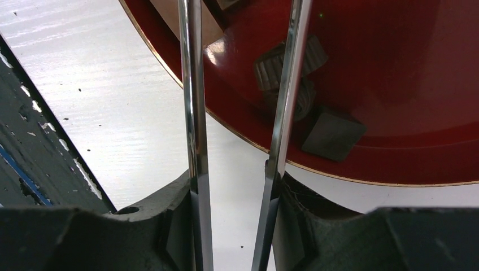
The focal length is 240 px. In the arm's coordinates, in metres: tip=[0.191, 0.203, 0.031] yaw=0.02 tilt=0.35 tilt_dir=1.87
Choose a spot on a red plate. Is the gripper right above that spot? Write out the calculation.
Red plate: at (398, 75)
Where the gripper would land: (239, 141)
Offset right in the picture: about 0.088 m
Offset up in the picture: about 0.051 m
Picture right, in the arm's axes = (cos(yaw), sin(yaw)) = (cos(0.02), sin(0.02)) = (1.000, 0.020)
Picture up, in the arm's axes = (-sin(yaw), cos(yaw)) = (-0.020, 1.000)
Move = offset right * picture right + offset up * picture up = 0.088 * (1.000, 0.020) + 0.051 * (-0.020, 1.000) = (0.087, 0.053) m
New position = tip + move = (0.191, 0.203) + (0.087, 0.053) = (0.278, 0.256) m
Distance to move = sqrt(0.087^2 + 0.053^2) = 0.102 m
Lined up (within 0.02 m)? 0.102 >= 0.02, so no
